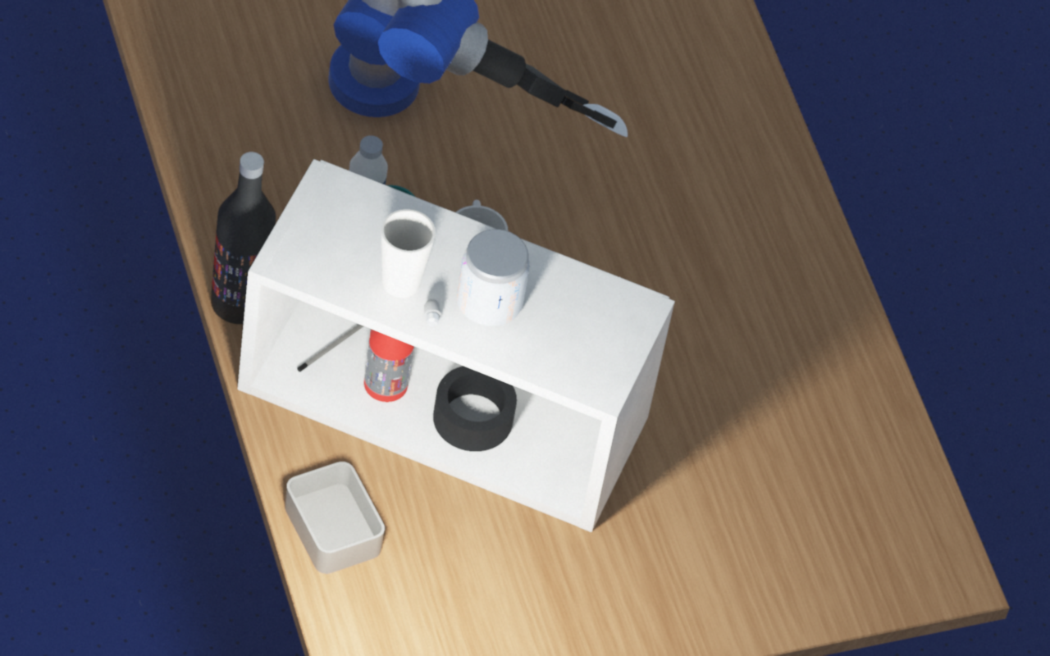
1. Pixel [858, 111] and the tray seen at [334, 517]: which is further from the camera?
pixel [858, 111]
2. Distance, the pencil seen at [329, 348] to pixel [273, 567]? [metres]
approx. 0.91m
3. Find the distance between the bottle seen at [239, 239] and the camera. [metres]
approx. 5.40m
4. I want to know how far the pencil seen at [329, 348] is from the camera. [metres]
approx. 5.51m
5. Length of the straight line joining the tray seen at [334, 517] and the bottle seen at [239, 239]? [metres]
approx. 0.38m
